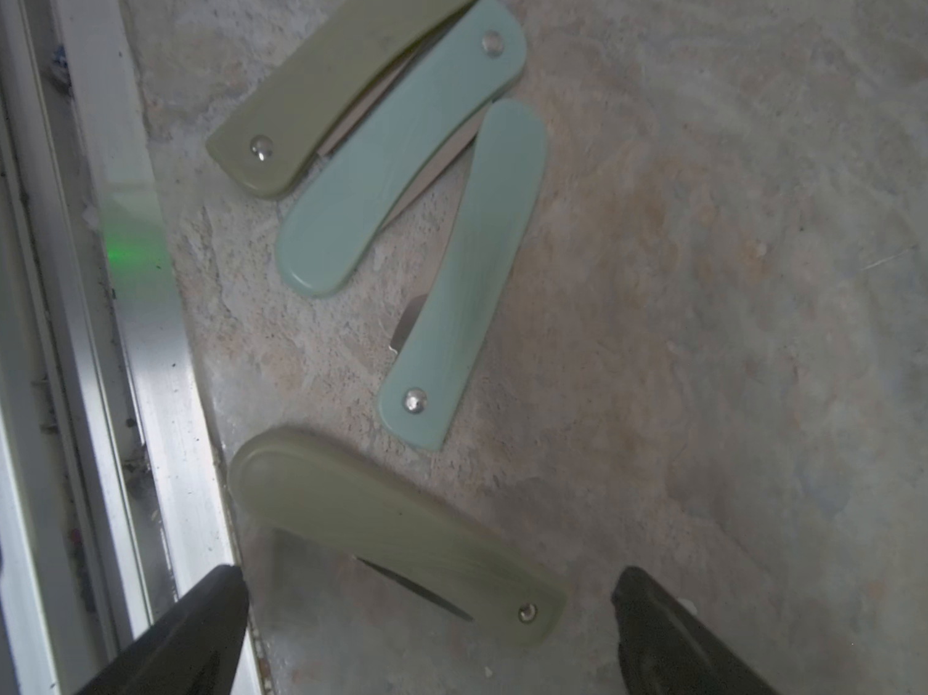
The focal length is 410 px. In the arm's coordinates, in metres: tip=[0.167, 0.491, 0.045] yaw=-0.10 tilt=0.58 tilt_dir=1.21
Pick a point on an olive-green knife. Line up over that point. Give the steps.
Olive-green knife: pixel (300, 483)
Spot straight below the gripper: (415, 548)
Error right in the picture ~ -0.032 m
Error up in the picture ~ 0.017 m
Picture right, in the arm's axes = (cos(yaw), sin(yaw)) = (cos(-0.10), sin(-0.10)) = (0.995, -0.100)
Picture up, in the arm's axes = (-sin(yaw), cos(yaw)) = (0.100, 0.995)
Move = error right * picture right + error up * picture up = -0.032 * (0.995, -0.100) + 0.017 * (0.100, 0.995) = (-0.030, 0.020) m
Goal = tip + move = (0.167, 0.491) + (-0.030, 0.020) = (0.137, 0.511) m
Distance to move = sqrt((-0.030)**2 + 0.020**2) = 0.036 m
Lined up before moving (within 0.02 m)? 0.036 >= 0.02, so no
